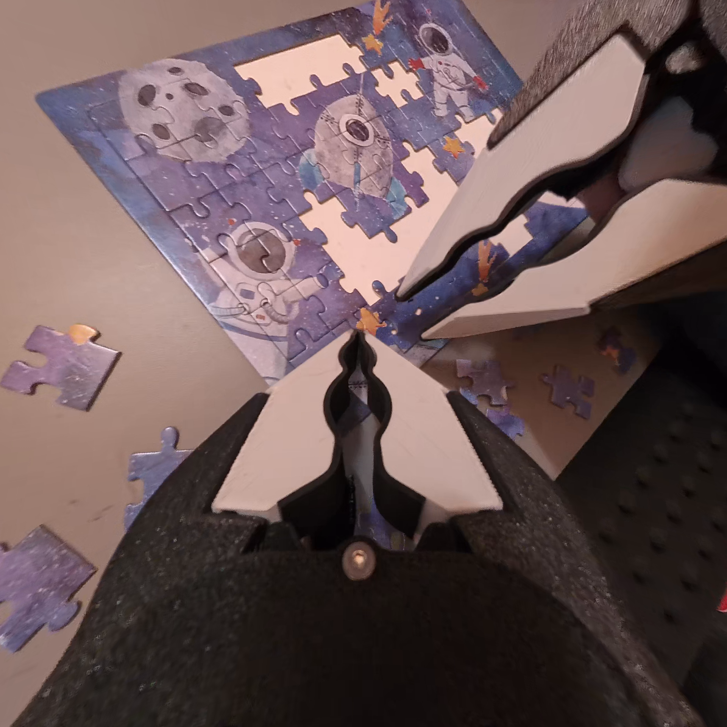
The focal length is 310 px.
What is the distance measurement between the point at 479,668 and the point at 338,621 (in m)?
0.02

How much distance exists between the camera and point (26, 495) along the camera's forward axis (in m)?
0.12

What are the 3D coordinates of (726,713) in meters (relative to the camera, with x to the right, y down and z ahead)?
(0.186, 0.179, 0.156)

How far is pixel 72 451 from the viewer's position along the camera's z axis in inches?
4.85

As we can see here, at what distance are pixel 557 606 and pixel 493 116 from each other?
11.71 inches

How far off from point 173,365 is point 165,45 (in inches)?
7.01

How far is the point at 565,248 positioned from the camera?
0.740ft

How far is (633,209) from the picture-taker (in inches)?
3.72

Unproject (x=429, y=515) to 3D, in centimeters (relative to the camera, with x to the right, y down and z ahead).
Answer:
(1.4, 3.3, 6.6)

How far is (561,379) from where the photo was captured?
20.1 centimetres

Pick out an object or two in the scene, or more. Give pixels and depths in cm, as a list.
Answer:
- table (78, 255): 13.6 cm

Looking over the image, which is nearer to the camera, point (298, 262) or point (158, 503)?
point (158, 503)

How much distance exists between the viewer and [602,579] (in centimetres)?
5.3

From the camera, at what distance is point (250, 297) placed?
0.507ft

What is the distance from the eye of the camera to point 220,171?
0.16 meters

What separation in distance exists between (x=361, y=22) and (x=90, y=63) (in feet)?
0.56

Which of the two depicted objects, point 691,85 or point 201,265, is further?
point 201,265

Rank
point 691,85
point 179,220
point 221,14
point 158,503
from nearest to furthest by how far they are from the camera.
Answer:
point 158,503 → point 691,85 → point 179,220 → point 221,14
